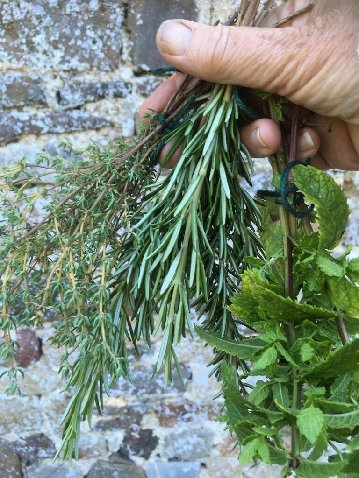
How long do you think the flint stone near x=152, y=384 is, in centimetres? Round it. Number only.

9

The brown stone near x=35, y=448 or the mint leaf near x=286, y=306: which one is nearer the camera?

mint leaf

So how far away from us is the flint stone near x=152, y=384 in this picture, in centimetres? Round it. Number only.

71

